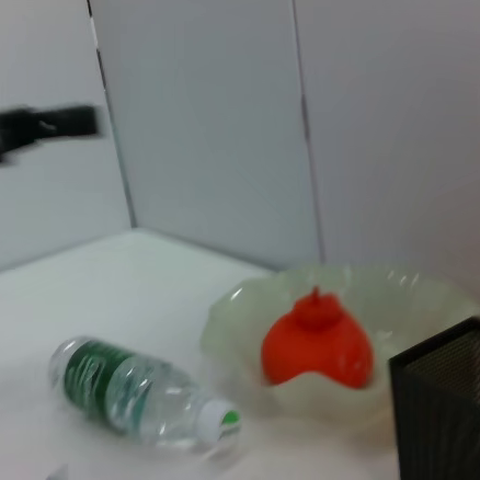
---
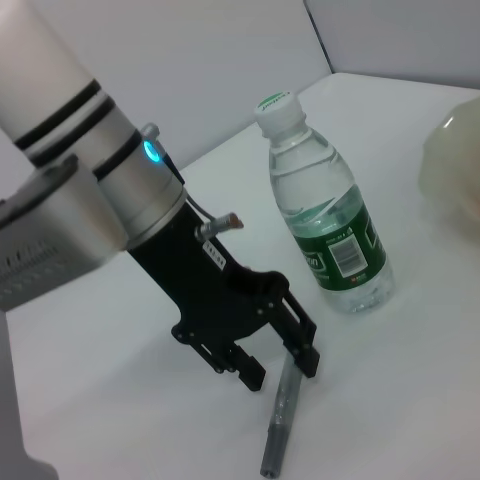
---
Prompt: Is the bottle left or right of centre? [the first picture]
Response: left

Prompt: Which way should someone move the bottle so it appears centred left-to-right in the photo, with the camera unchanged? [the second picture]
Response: left

